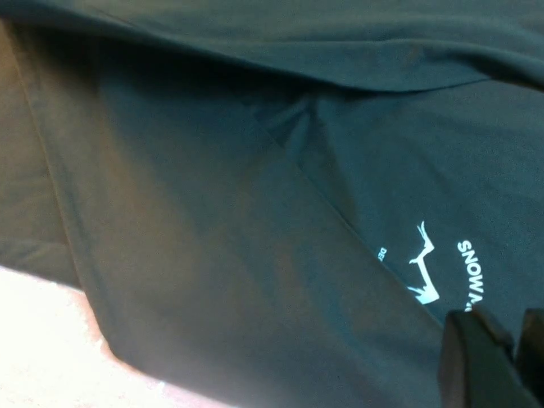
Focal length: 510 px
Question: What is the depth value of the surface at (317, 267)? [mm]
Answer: 352 millimeters

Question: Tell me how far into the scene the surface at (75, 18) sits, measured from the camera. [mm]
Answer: 411 millimeters

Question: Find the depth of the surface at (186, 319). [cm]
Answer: 34.4 centimeters

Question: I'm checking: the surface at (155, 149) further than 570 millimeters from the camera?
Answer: No

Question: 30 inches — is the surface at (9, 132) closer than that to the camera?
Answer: Yes

